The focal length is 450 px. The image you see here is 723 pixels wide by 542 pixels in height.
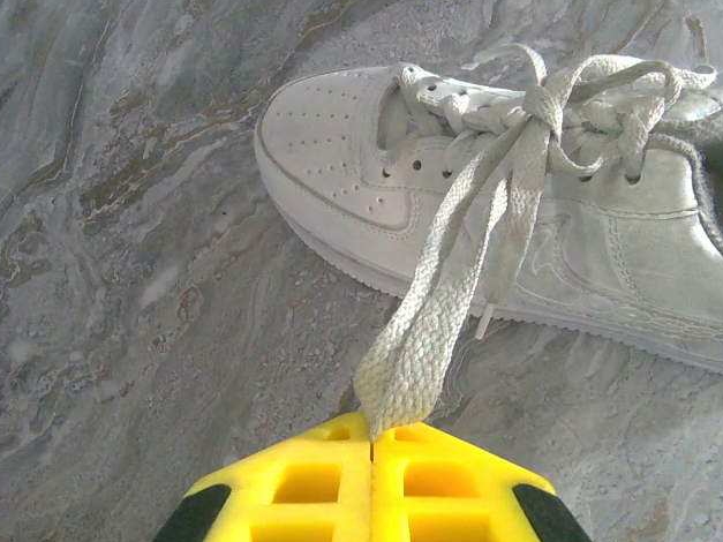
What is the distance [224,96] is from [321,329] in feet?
0.551

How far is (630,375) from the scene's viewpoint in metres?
0.201

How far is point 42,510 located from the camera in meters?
0.270

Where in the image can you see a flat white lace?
[452, 281]

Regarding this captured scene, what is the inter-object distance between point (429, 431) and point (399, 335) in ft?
0.059

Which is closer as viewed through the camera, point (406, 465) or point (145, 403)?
point (406, 465)

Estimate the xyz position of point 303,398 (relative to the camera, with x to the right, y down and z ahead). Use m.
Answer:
(-0.031, 0.068, 0.240)

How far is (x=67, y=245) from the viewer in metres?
0.306

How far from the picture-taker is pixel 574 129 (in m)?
0.130

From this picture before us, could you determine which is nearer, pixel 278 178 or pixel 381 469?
pixel 381 469

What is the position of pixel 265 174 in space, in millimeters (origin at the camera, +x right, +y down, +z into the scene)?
(-47, -47, 223)

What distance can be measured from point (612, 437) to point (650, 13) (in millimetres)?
214

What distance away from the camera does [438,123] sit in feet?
0.561

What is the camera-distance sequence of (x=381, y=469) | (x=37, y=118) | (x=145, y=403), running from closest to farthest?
1. (x=381, y=469)
2. (x=145, y=403)
3. (x=37, y=118)

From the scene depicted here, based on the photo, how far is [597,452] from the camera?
0.652 ft

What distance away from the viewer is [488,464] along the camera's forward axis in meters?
0.069

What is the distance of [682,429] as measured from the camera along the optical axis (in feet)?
0.629

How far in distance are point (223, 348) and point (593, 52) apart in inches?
10.15
